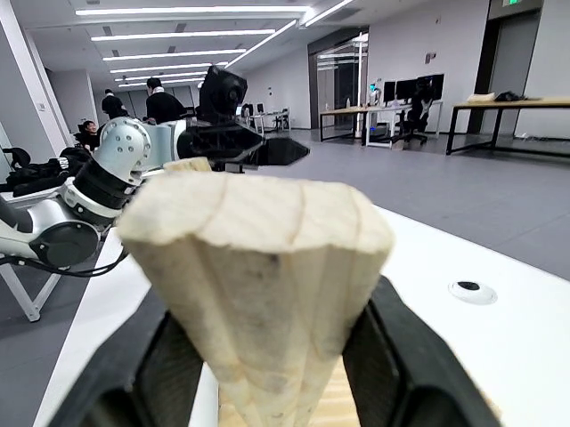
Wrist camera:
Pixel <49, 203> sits 343 mm from the camera.
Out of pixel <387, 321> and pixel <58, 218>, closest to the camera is pixel <387, 321>.
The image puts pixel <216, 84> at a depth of 272 mm.
